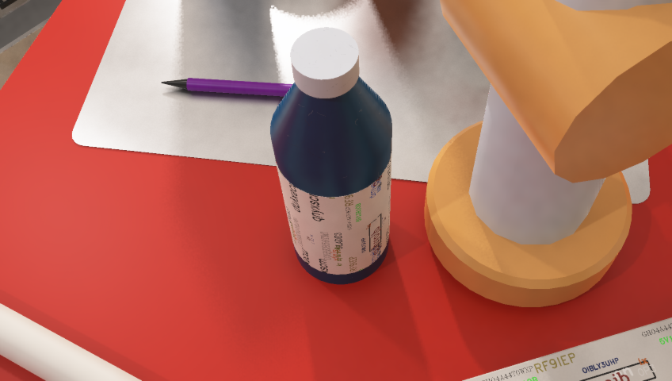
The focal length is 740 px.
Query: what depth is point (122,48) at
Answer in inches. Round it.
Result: 22
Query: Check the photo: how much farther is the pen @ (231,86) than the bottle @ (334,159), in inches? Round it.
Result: 7
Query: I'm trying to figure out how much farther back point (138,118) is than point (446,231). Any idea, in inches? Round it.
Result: 4
